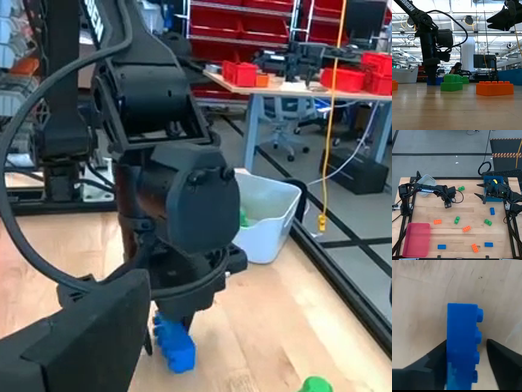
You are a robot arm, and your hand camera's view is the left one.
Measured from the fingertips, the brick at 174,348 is 29.5 cm away.
